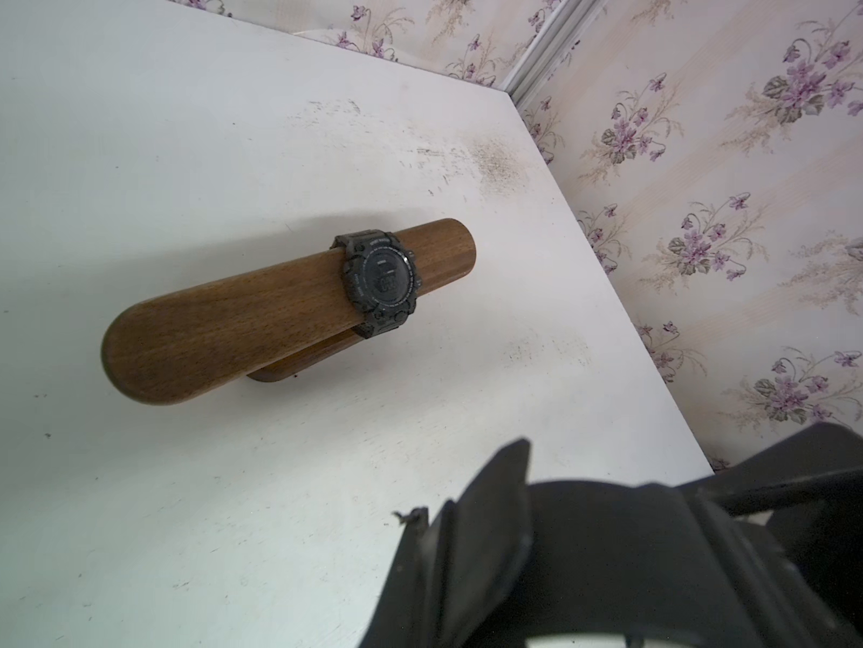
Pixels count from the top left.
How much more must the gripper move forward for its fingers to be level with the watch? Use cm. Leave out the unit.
16.2
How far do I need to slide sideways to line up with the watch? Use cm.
left 4.2
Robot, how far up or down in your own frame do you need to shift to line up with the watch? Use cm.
up 0.6
